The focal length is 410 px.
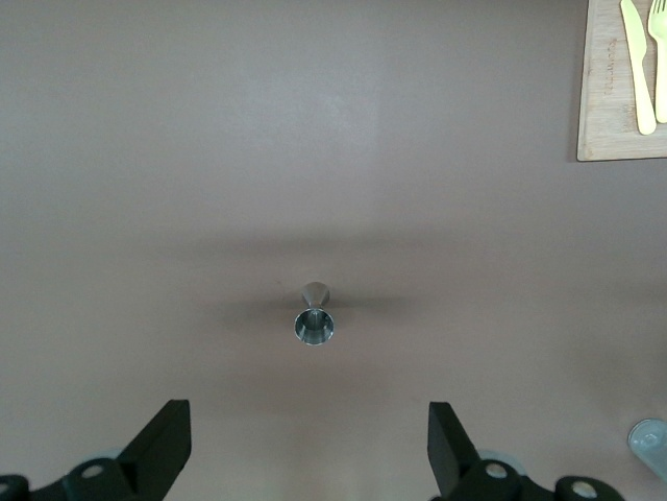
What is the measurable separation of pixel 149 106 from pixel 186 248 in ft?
0.63

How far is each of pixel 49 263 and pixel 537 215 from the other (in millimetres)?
697

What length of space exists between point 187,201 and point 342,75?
0.878 feet

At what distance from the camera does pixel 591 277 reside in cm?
60.4

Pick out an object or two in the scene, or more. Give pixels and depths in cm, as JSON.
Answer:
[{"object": "small steel jigger", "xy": [314, 316], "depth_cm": 49.6}]

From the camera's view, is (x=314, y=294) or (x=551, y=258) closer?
(x=314, y=294)

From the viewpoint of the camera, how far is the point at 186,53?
508mm

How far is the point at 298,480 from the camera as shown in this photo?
67.0 cm

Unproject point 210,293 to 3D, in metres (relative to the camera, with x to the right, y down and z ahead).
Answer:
(-0.184, 0.056, 0.586)

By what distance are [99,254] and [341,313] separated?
354mm

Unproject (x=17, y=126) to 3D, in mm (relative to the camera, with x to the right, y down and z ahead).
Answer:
(-415, -167, 520)

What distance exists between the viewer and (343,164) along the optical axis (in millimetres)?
550

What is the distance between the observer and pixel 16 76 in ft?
1.66

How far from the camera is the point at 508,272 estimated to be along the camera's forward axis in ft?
1.96

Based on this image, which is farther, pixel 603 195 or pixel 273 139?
pixel 603 195

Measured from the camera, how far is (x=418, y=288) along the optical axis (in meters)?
0.60

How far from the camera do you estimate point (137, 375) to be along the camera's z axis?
61.2cm

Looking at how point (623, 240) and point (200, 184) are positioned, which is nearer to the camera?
point (200, 184)
